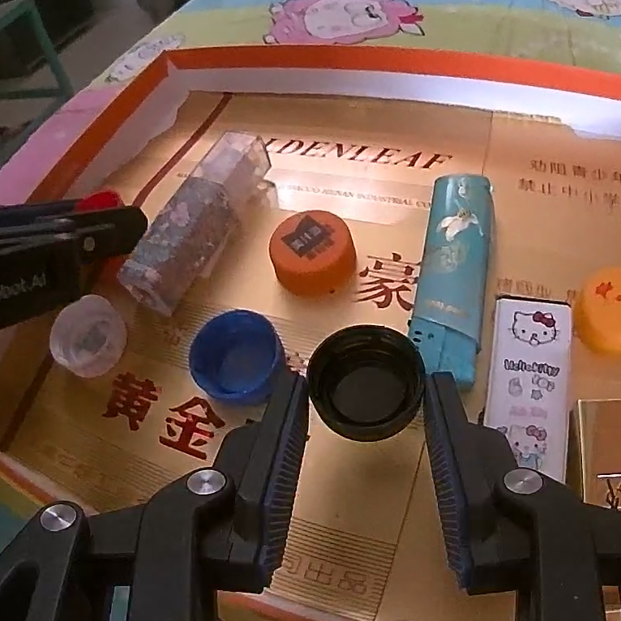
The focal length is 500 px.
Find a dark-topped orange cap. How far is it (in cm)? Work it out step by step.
Position in the image: (312, 251)
Edge pixels: (300, 212), (325, 294)
Apparent size = sqrt((325 - 300)**2 + (294 - 212)**2) = 86 px
Real size ~ 3.1 cm
Depth = focal length * real size / apparent size = 500 * 3.1 / 86 = 18.0 cm
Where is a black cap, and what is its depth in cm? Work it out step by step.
Position in the image: (367, 381)
Edge pixels: (366, 325), (366, 443)
Apparent size = 443 - 325 = 118 px
Real size ~ 3.1 cm
Depth = focal length * real size / apparent size = 500 * 3.1 / 118 = 13.1 cm
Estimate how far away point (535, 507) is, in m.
0.068
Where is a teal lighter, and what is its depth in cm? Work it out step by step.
Position in the image: (452, 270)
Edge pixels: (417, 278), (487, 286)
Apparent size = sqrt((487 - 417)**2 + (286 - 278)**2) = 70 px
Real size ~ 2.3 cm
Depth = focal length * real size / apparent size = 500 * 2.3 / 70 = 16.4 cm
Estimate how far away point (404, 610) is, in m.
0.109
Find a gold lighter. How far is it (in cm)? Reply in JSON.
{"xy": [610, 460], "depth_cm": 11.3}
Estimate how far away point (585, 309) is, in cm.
14.9
